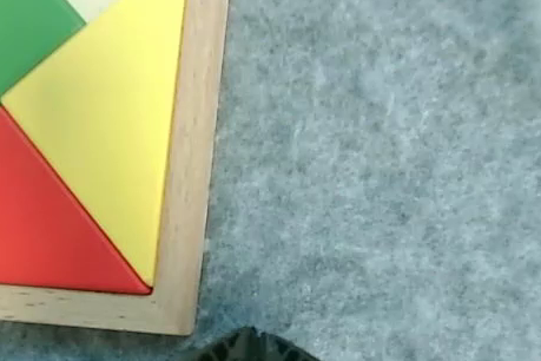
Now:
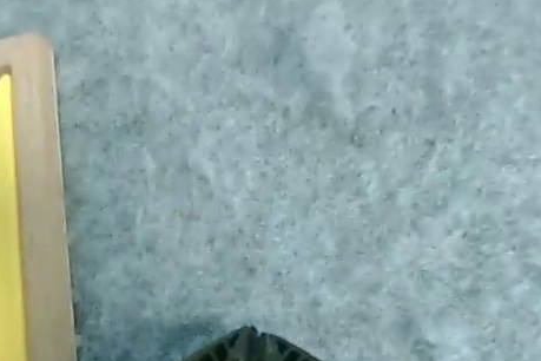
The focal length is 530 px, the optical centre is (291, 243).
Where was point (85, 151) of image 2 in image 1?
[250, 48]
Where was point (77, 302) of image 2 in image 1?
[212, 205]
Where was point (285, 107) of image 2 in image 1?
[479, 51]
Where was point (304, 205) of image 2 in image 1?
[477, 163]
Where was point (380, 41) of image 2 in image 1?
out of view
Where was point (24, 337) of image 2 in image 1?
[159, 228]
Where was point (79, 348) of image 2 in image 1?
[206, 253]
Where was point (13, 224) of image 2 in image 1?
[168, 107]
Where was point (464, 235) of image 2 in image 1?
out of view
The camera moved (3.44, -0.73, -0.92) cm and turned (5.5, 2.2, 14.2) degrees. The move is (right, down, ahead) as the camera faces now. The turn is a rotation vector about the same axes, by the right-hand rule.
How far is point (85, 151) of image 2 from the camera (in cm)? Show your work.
Same point in image 1: (250, 48)
Lens distortion: small
Corrected for the turn = (250, 48) rotated by (-5.5, -2.2, -14.2) degrees = (192, 121)
Disparity in x = 192 − 85 = 107 px
Pixels from centre = 192 − 291 = -99 px
Depth = (focal length × move right − pixels from centre × move ahead) / disparity = (530 × 3.44 − (-99) × (-0.92)) / 107 = (1823.2 − 91.08) / 107 = 1732.12 / 107 = 16.2 cm
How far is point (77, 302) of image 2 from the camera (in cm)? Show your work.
Same point in image 1: (212, 205)
Lens distortion: small
Corrected for the turn = (212, 205) rotated by (-5.5, -2.2, -14.2) degrees = (191, 279)
Disparity in x = 191 − 77 = 114 px
Pixels from centre = 191 − 291 = -100 px
Depth = (focal length × move right − pixels from centre × move ahead) / disparity = (530 × 3.44 − (-100) × (-0.92)) / 114 = (1823.2 − 92) / 114 = 1731.2 / 114 = 15.2 cm
